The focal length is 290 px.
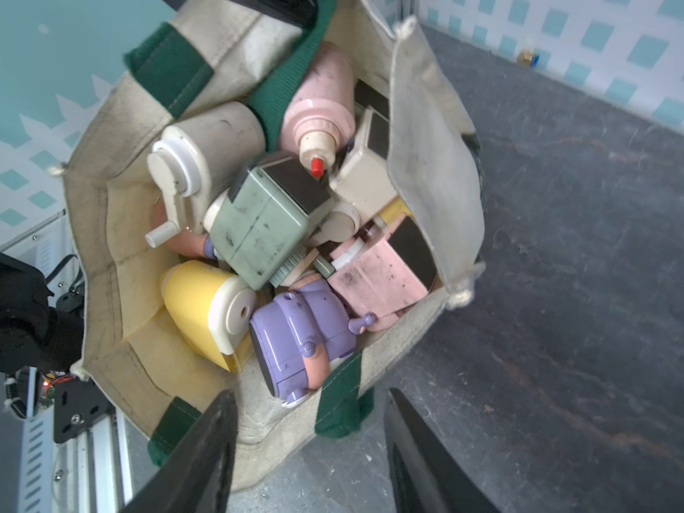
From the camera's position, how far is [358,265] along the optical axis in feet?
0.67

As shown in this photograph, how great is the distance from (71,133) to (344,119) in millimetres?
532

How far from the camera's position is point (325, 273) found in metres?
0.22

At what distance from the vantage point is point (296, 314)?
20.4 centimetres

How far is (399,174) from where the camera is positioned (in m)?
0.12

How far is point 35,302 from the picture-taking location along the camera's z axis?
0.868 ft

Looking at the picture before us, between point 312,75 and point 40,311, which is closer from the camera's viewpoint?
point 312,75

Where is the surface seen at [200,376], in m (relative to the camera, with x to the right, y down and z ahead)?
(-0.120, 0.095, 0.233)

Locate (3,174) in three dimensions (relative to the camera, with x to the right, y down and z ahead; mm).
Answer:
(-566, -127, 416)

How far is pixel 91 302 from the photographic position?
18.6cm

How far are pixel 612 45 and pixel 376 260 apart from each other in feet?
1.57

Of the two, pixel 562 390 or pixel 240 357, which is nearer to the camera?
pixel 240 357

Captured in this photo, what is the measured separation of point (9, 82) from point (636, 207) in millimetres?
812

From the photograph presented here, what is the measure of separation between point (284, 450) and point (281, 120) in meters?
0.20

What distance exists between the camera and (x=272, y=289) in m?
0.23

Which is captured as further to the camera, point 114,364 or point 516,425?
point 516,425

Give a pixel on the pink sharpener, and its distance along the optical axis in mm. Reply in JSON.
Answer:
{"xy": [379, 278], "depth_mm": 202}

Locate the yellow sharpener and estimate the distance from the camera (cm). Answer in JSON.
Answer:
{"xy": [203, 310], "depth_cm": 20.5}

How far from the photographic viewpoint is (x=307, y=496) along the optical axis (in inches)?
10.05

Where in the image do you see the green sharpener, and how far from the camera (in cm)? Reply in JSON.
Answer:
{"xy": [262, 226], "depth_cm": 18.4}

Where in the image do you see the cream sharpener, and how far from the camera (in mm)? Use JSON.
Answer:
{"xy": [214, 141], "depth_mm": 179}

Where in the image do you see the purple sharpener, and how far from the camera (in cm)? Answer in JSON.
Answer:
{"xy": [299, 341], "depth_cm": 19.9}

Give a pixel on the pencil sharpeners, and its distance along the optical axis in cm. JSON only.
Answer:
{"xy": [277, 249], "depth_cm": 18.5}
